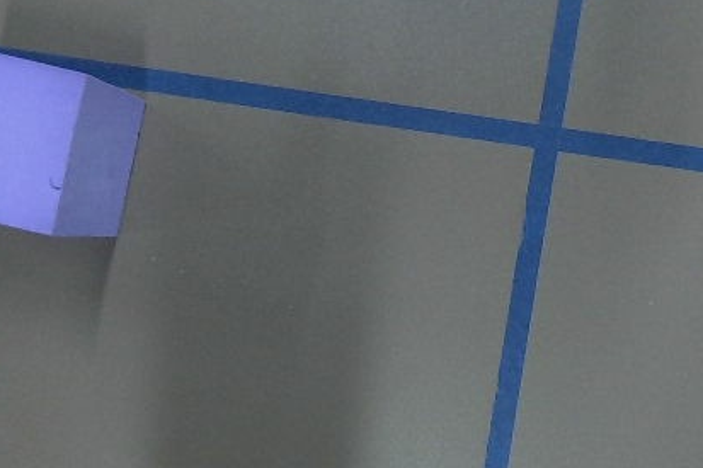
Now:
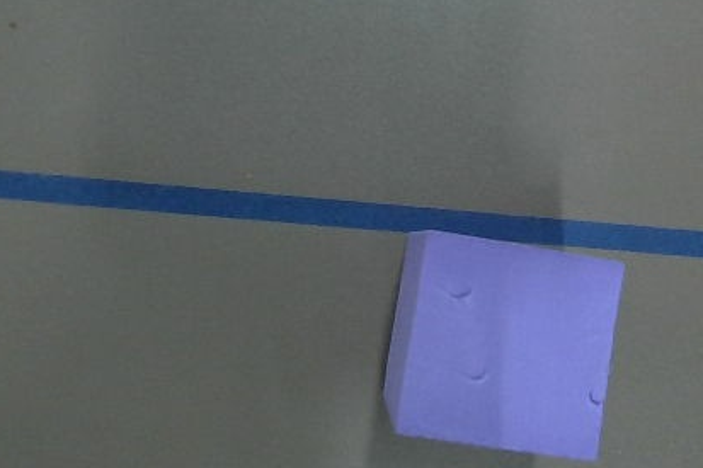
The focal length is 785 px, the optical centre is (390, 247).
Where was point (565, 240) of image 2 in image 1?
[150, 86]
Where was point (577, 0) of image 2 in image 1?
out of view
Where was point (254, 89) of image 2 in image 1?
out of view
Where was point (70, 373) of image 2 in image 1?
out of view
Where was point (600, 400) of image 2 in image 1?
[59, 187]
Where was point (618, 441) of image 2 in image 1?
[183, 262]
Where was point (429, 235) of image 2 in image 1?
out of view
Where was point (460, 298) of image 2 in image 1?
out of view
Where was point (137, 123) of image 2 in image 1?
out of view
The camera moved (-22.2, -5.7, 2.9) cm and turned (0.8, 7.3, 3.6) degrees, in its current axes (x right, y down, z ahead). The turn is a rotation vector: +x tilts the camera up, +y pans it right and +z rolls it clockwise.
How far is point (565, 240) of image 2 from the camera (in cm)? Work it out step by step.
Match in image 1: (150, 86)
Lens distortion: small
Corrected for the turn = (150, 86) rotated by (-0.8, -7.3, -3.6) degrees = (26, 109)
Disparity in x = 26 - 565 = -539 px
Pixels from centre = 26 - 390 = -364 px
Depth = (focal length · move right - pixels from centre · move ahead) / disparity = (785 · (-22.2) - (-364) · 2.9) / (-539) = (-17427 - (-1055.6)) / (-539) = -16371.4 / (-539) = 30.4 cm
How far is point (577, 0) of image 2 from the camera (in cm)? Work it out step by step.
Match in image 1: out of view, so can't triangulate
Depth by eye ≈ 30.4 cm
